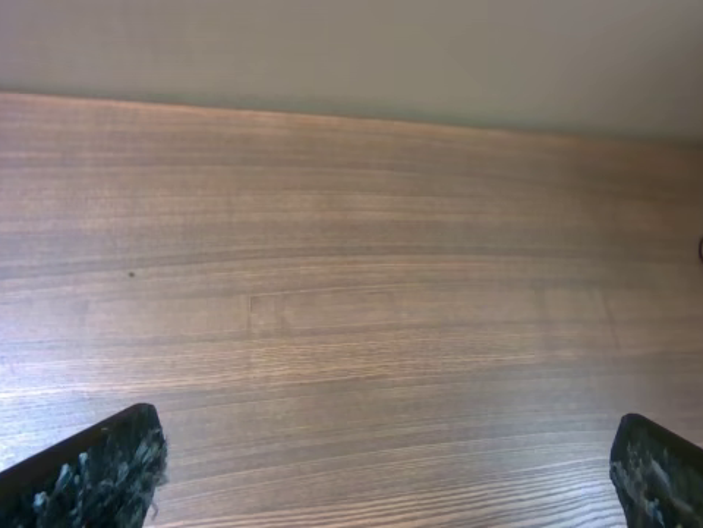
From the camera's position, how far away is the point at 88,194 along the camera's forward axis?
576 mm

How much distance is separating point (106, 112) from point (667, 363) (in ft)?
2.667

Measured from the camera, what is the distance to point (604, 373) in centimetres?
58.6

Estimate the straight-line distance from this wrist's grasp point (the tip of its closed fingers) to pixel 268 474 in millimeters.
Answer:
424

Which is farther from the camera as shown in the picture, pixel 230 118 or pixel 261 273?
pixel 230 118

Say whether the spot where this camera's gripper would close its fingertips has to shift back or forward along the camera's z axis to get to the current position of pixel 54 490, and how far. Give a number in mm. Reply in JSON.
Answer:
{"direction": "back", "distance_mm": 25}

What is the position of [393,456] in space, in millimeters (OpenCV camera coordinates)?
(45, 203, 498)

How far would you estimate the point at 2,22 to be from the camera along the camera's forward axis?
1.808 ft

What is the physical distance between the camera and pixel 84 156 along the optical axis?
1.961 ft

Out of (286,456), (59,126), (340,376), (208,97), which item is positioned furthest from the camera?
(208,97)

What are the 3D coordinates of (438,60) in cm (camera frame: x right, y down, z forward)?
(12.0, -27.8, 64.2)

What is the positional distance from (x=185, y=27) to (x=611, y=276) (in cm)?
65.1

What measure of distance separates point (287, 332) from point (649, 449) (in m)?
0.481

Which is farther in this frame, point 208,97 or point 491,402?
point 208,97

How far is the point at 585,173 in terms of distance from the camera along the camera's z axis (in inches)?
29.37

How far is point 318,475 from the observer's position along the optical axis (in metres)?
0.479

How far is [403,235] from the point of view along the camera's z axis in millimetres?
628

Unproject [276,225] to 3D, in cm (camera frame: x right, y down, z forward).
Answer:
(-9.2, -4.8, 60.1)

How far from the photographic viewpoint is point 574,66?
26.24 inches

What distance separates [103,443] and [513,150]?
0.753 metres

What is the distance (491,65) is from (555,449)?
0.513m

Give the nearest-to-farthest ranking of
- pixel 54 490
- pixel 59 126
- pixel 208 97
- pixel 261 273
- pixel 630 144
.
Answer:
pixel 54 490 < pixel 261 273 < pixel 59 126 < pixel 208 97 < pixel 630 144

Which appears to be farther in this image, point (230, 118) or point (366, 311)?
point (230, 118)

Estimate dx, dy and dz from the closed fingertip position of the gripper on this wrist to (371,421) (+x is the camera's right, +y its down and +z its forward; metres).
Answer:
(0.014, 0.136, 0.416)

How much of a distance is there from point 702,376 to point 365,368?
0.476 metres

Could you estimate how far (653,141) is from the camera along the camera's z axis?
0.821 metres

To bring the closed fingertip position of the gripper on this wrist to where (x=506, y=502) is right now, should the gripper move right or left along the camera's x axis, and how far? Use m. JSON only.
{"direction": "right", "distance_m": 0.159}
